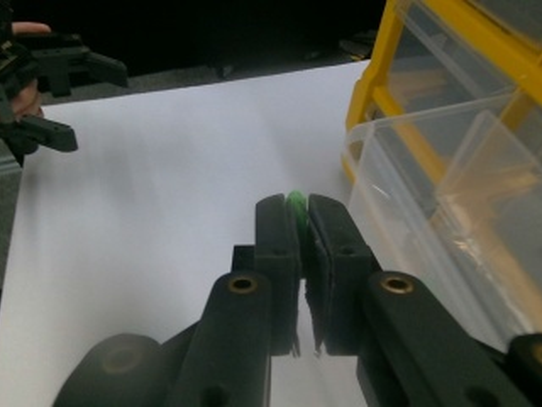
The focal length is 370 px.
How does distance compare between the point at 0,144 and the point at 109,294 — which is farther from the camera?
the point at 0,144

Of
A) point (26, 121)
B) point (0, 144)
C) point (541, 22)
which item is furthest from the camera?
point (0, 144)

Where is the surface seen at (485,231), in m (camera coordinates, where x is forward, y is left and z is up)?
(0.207, -0.119, -0.016)

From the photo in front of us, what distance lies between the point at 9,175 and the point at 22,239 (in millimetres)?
1129

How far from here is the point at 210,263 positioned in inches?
13.68

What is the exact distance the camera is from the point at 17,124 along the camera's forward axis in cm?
27.3

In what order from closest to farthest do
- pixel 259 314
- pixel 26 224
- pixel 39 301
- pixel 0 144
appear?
pixel 259 314, pixel 39 301, pixel 26 224, pixel 0 144

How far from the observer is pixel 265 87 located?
51.5 cm

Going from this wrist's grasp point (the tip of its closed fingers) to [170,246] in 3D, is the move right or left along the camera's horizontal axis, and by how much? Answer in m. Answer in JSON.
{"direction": "left", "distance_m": 0.105}

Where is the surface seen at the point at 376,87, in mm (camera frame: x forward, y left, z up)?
(323, -92, 101)

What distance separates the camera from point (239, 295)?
0.217 feet

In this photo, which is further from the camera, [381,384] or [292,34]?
[292,34]

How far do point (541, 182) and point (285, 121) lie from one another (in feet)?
1.102

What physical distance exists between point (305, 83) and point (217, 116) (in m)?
0.140

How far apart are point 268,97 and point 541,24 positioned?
35.3cm

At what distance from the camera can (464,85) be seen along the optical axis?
8.50 inches

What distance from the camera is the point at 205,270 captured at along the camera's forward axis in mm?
343

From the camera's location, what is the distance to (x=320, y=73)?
0.540m

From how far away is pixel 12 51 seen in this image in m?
0.308

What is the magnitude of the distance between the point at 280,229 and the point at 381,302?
31 millimetres

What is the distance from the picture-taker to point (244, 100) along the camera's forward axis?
0.496 meters

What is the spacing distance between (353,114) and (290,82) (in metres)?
0.191

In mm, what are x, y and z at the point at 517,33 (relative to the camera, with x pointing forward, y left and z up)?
(193, -129, 89)

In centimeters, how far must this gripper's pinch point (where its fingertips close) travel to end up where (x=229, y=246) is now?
25.3

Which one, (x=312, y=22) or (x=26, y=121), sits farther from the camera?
(x=312, y=22)

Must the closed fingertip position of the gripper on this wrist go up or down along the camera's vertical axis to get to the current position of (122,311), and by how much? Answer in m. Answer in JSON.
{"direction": "down", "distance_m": 0.087}

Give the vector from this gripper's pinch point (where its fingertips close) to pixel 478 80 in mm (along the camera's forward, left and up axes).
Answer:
(96, -110, 76)
